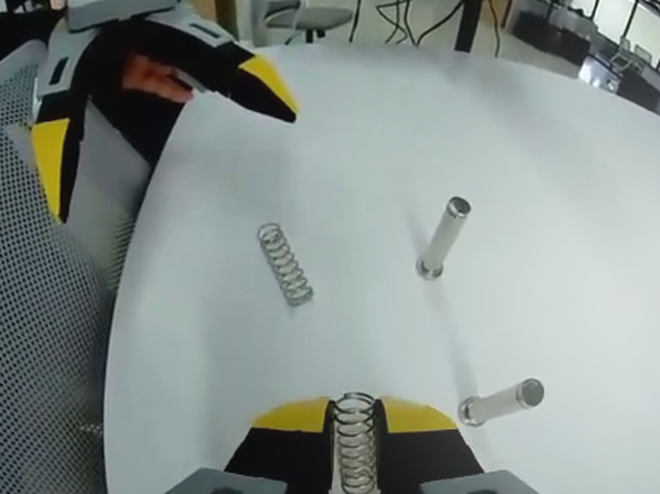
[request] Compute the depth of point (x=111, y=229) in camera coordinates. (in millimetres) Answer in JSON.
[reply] {"answer_mm": 198}
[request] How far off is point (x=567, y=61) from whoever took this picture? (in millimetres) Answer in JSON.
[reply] {"answer_mm": 2946}
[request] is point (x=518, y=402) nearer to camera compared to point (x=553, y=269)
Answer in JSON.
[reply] {"answer": true}
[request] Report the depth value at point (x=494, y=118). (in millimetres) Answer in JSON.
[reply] {"answer_mm": 306}
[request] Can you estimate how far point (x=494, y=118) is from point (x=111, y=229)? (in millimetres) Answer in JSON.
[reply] {"answer_mm": 386}
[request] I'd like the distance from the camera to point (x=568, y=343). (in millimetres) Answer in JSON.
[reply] {"answer_mm": 155}
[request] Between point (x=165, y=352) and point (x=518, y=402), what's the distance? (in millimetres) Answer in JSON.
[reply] {"answer_mm": 171}
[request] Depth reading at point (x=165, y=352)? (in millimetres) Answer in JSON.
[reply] {"answer_mm": 153}
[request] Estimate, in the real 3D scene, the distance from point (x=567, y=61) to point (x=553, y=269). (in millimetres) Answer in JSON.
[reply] {"answer_mm": 4941}
